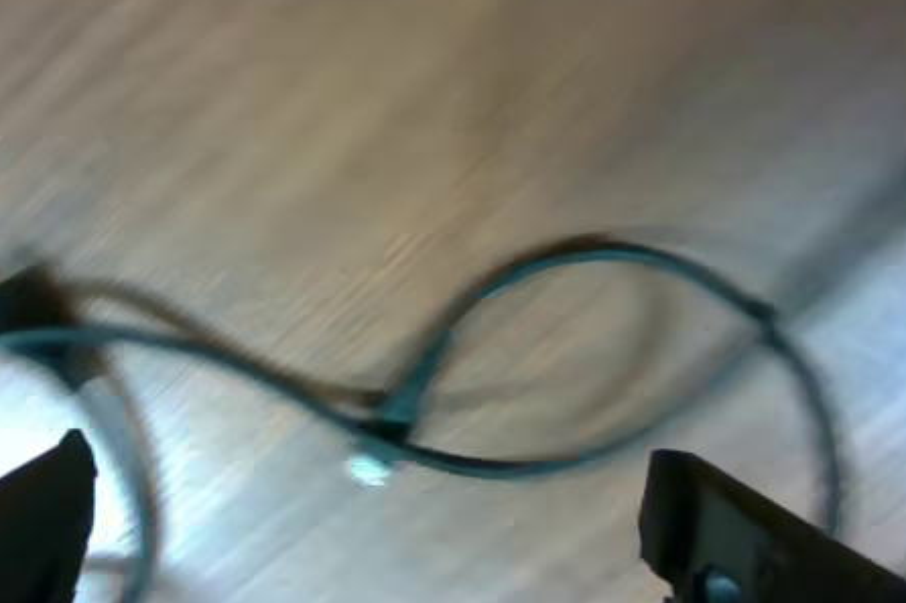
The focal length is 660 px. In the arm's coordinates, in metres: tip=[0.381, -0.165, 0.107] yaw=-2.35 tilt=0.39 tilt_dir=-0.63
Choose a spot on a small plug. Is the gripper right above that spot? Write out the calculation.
Small plug: pixel (7, 291)
Going straight down, the gripper lands at: (401, 333)
Offset right in the image: about -0.133 m
Offset up in the image: about 0.011 m
Image right, in the arm's axes = (cos(yaw), sin(yaw)) = (cos(-2.35), sin(-2.35)) = (-0.703, -0.711)
Image up, in the arm's axes = (-sin(yaw), cos(yaw)) = (0.711, -0.703)
Move = offset right * image right + offset up * image up = -0.133 * (-0.703, -0.711) + 0.011 * (0.711, -0.703) = (0.101, 0.087) m
New position = tip + move = (0.381, -0.165) + (0.101, 0.087) = (0.482, -0.078) m
Length of the move = sqrt(0.101^2 + 0.087^2) = 0.133 m
Lined up (within 0.02 m)? 0.133 >= 0.02, so no
